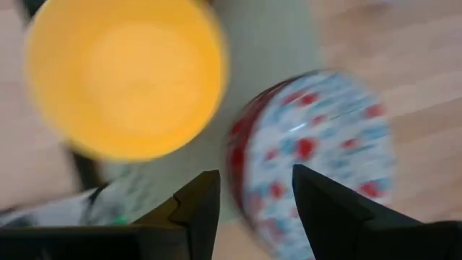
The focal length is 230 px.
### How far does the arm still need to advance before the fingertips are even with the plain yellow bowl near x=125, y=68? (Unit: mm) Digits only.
70

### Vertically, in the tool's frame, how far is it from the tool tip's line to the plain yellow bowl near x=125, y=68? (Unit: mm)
up: 42

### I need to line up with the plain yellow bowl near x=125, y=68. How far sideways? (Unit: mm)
left: 85

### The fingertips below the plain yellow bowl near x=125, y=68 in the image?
yes

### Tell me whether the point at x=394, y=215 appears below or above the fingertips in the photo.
below

